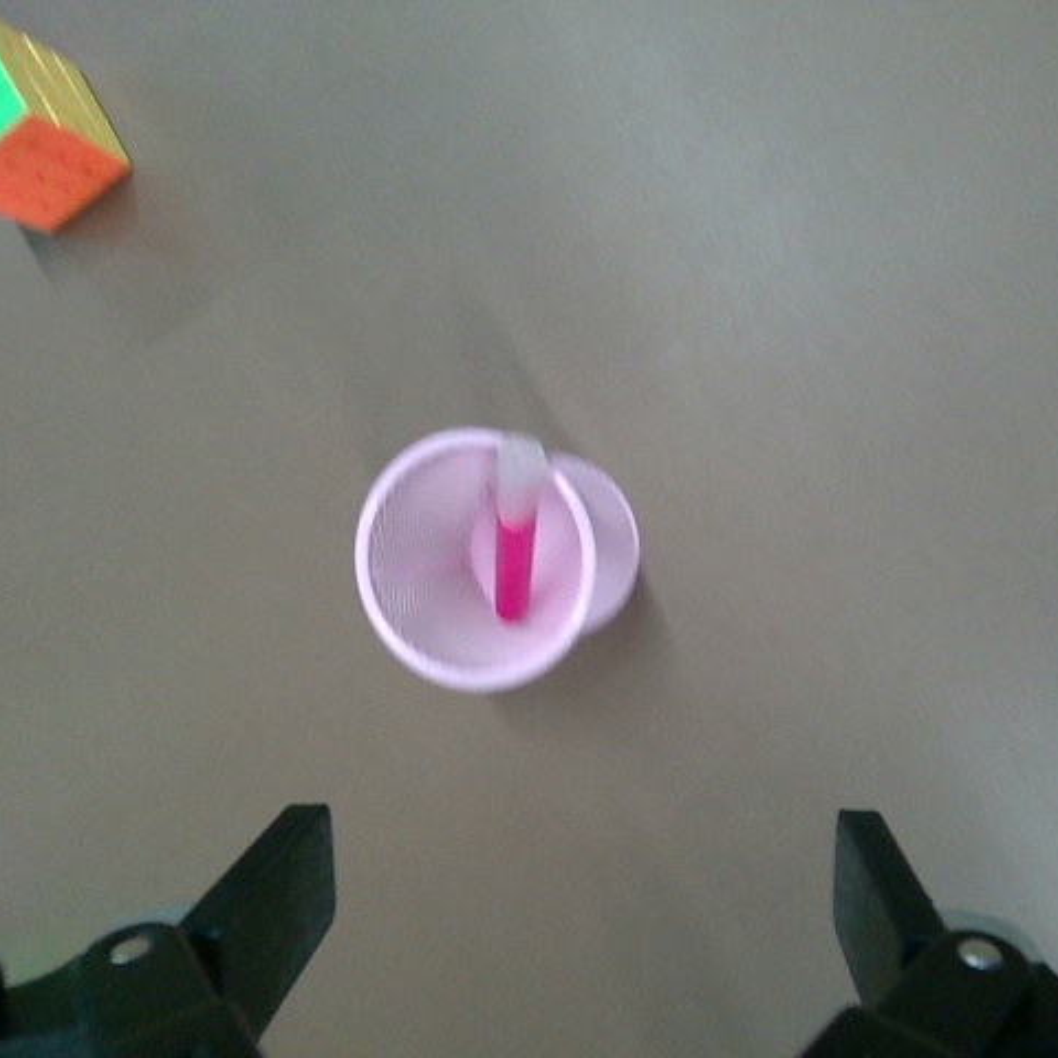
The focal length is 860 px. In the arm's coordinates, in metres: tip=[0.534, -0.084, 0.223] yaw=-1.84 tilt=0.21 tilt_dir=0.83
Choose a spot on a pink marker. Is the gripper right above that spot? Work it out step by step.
Pink marker: at (516, 569)
Where the gripper would land: (712, 679)
Offset right in the picture ≈ -0.072 m
Offset up in the picture ≈ 0.053 m
Picture right, in the arm's axes = (cos(yaw), sin(yaw)) = (cos(-1.84), sin(-1.84)) = (-0.266, -0.964)
Picture up, in the arm's axes = (-sin(yaw), cos(yaw)) = (0.964, -0.266)
Move = offset right * picture right + offset up * picture up = -0.072 * (-0.266, -0.964) + 0.053 * (0.964, -0.266) = (0.070, 0.055) m
Goal = tip + move = (0.534, -0.084) + (0.070, 0.055) = (0.604, -0.029) m
Length of the move = sqrt(0.070^2 + 0.055^2) = 0.089 m
Lined up (within 0.02 m)? 0.089 >= 0.02, so no
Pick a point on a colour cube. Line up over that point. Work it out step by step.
Colour cube: at (23, 122)
Where the gripper would land: (712, 679)
Offset right in the picture ≈ -0.290 m
Offset up in the picture ≈ 0.252 m
Picture right, in the arm's axes = (cos(yaw), sin(yaw)) = (cos(-1.84), sin(-1.84)) = (-0.266, -0.964)
Picture up, in the arm's axes = (-sin(yaw), cos(yaw)) = (0.964, -0.266)
Move = offset right * picture right + offset up * picture up = -0.290 * (-0.266, -0.964) + 0.252 * (0.964, -0.266) = (0.320, 0.213) m
Goal = tip + move = (0.534, -0.084) + (0.320, 0.213) = (0.854, 0.129) m
Length of the move = sqrt(0.320^2 + 0.213^2) = 0.384 m
Lined up before moving (within 0.02 m)? 0.384 >= 0.02, so no
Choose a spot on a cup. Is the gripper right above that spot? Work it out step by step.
Cup: at (402, 598)
Where the gripper would land: (712, 679)
Offset right in the picture ≈ -0.111 m
Offset up in the picture ≈ 0.042 m
Picture right, in the arm's axes = (cos(yaw), sin(yaw)) = (cos(-1.84), sin(-1.84)) = (-0.266, -0.964)
Picture up, in the arm's axes = (-sin(yaw), cos(yaw)) = (0.964, -0.266)
Move = offset right * picture right + offset up * picture up = -0.111 * (-0.266, -0.964) + 0.042 * (0.964, -0.266) = (0.070, 0.096) m
Goal = tip + move = (0.534, -0.084) + (0.070, 0.096) = (0.604, 0.012) m
Length of the move = sqrt(0.070^2 + 0.096^2) = 0.119 m
Lined up (within 0.02 m)? 0.119 >= 0.02, so no
